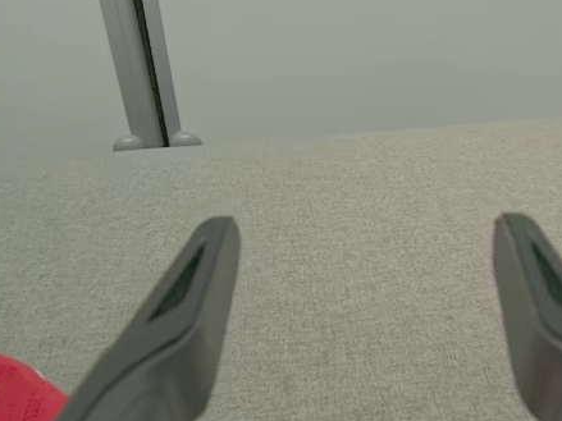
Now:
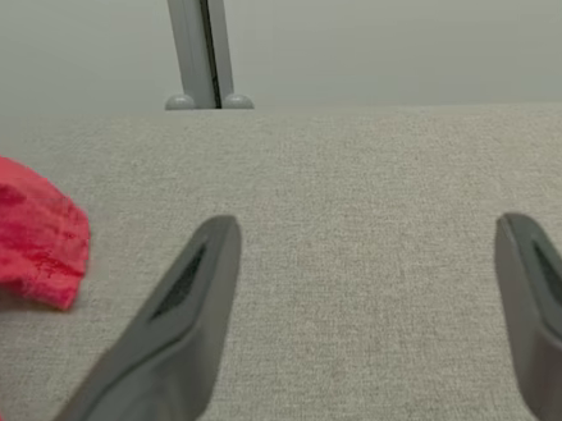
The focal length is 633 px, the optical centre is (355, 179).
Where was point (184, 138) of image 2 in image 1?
[133, 177]
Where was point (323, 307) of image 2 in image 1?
[273, 328]
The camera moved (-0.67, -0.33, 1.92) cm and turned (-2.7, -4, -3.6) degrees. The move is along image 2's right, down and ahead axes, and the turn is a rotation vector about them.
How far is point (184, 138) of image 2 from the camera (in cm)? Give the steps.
In image 1: (133, 177)
Lens distortion: small
With the camera's turn undone = (133, 177) rotated by (2.7, 4, 3.6) degrees = (183, 135)
Disparity in y = 135 - 138 = -3 px, too small to triangulate
Estimated depth ≈ 41.7 cm
